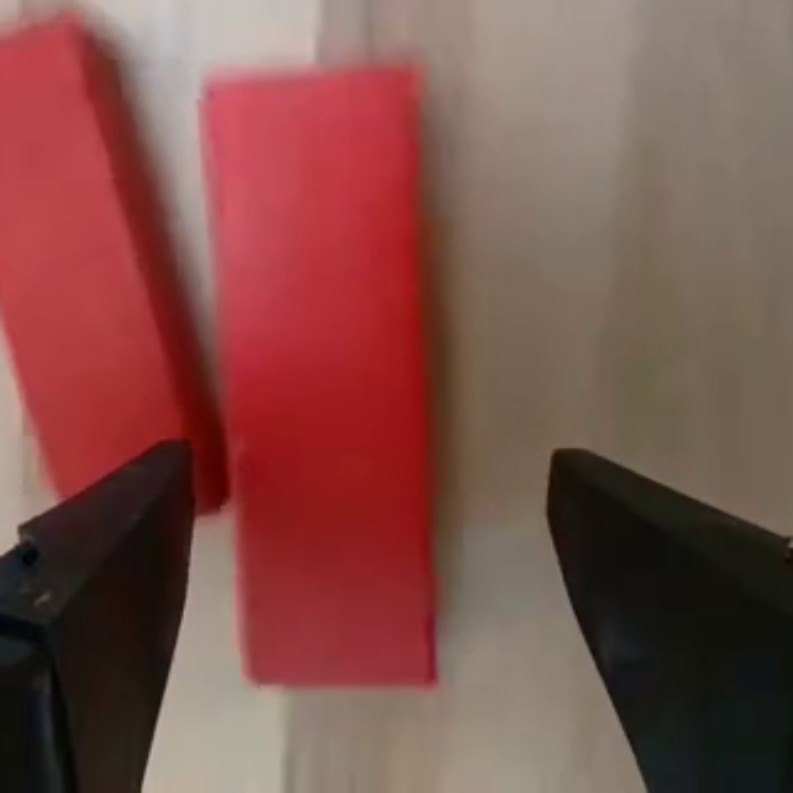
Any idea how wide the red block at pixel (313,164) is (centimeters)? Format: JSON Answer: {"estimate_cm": 3.0}
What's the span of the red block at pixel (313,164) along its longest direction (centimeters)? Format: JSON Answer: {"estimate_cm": 9.3}
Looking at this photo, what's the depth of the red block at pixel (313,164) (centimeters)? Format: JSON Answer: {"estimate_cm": 11.4}
